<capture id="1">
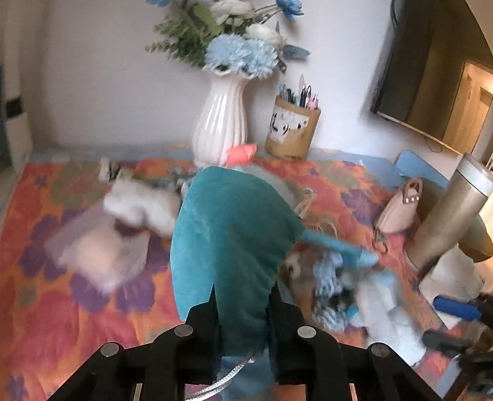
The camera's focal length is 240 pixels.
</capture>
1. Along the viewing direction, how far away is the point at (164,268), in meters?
0.233
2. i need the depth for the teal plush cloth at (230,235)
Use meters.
0.098
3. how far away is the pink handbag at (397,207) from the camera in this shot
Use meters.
0.334
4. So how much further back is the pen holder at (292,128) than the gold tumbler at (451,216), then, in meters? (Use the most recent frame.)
0.204
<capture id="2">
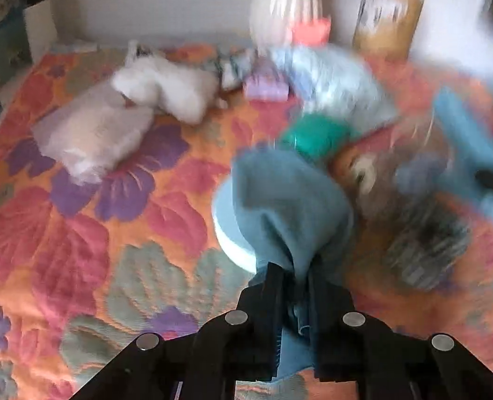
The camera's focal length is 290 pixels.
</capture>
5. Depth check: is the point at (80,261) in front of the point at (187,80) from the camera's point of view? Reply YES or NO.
YES
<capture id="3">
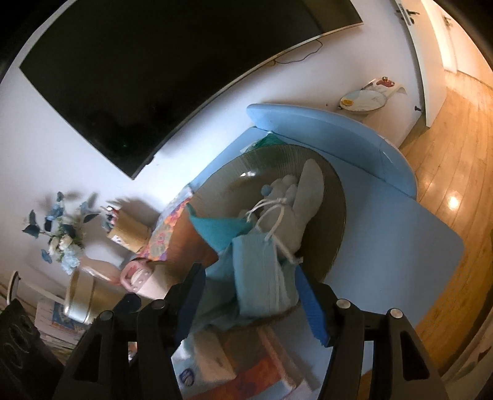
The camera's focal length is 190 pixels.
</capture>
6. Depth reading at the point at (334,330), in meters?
0.061
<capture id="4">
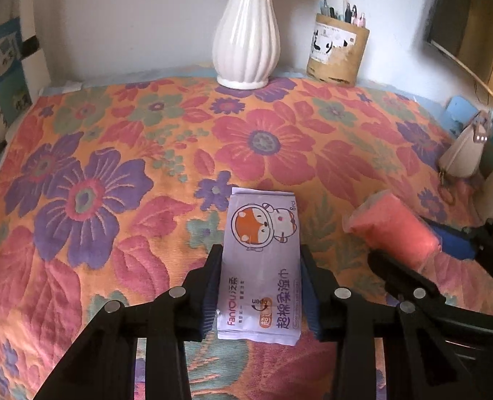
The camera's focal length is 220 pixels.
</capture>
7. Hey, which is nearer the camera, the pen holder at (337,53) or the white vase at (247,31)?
white vase
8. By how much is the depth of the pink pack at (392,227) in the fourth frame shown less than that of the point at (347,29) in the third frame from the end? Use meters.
0.276
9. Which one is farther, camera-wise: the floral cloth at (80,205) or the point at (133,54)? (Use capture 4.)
point at (133,54)
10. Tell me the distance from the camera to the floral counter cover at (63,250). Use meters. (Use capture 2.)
0.154
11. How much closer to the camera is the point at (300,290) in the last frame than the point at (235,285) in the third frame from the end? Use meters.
0.051
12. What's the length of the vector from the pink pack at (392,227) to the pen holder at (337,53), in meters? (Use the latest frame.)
0.303
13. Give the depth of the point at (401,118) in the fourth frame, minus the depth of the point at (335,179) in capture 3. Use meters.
0.095
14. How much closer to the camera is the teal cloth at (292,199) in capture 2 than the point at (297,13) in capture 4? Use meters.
0.140
